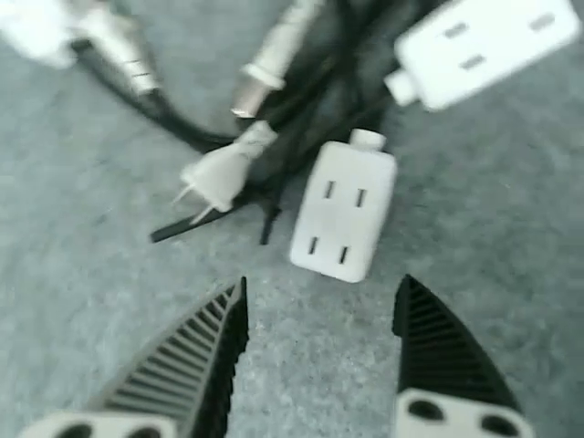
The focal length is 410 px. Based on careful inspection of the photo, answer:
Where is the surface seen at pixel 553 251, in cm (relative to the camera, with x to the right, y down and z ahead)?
(9.6, 1.1, 15.0)

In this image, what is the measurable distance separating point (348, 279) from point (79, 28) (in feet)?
0.607

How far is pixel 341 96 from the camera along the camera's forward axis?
171 millimetres

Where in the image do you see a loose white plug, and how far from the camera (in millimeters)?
(220,173), 169 millimeters

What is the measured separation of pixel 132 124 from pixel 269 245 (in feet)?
0.313

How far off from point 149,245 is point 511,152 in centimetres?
16.8

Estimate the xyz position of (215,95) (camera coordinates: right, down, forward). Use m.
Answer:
(-0.035, -0.058, 0.192)

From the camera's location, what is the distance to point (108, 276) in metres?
0.221

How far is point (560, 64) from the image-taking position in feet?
0.476

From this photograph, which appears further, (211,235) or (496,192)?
(211,235)

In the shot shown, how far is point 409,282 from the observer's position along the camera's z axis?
0.390 ft

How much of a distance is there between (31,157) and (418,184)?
0.211m

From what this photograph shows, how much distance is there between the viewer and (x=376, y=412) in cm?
17.8

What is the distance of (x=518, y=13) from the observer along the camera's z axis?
0.425ft

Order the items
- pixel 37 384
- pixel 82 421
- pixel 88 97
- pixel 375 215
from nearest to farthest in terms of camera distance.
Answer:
pixel 82 421
pixel 375 215
pixel 88 97
pixel 37 384

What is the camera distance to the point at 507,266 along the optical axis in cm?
15.6

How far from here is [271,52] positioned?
160mm

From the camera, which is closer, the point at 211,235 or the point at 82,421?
the point at 82,421
